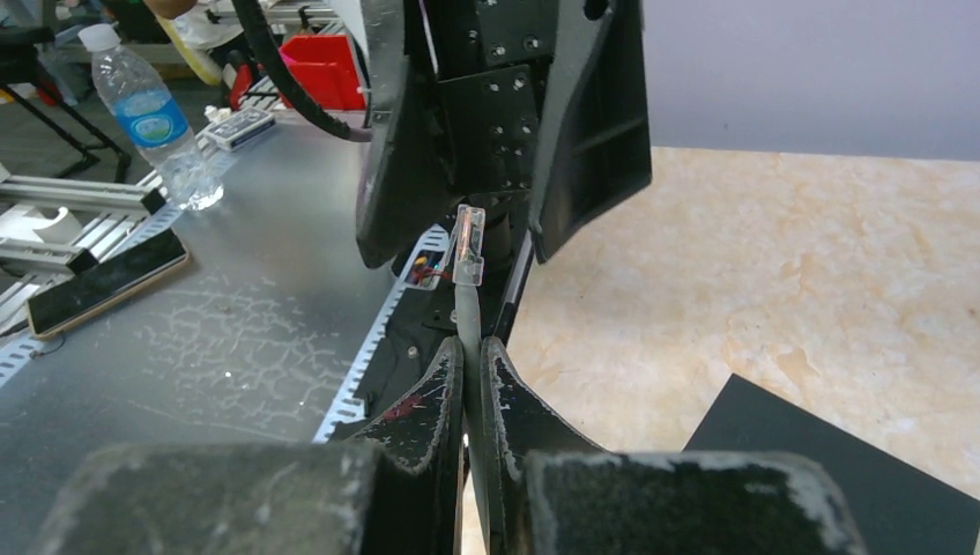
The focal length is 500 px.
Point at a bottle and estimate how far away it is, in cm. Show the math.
Pixel: (134, 93)
Endpoints: (126, 131), (174, 99)
Apparent span = sqrt((174 - 126)^2 + (131 - 99)^2) = 58 px
Actual span: about 6.4 cm
Depth = focal length * actual span / apparent span = 500 * 6.4 / 58 = 55.2 cm
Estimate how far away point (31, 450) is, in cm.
42.9
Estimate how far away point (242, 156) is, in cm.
74.5
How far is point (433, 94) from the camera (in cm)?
19.3
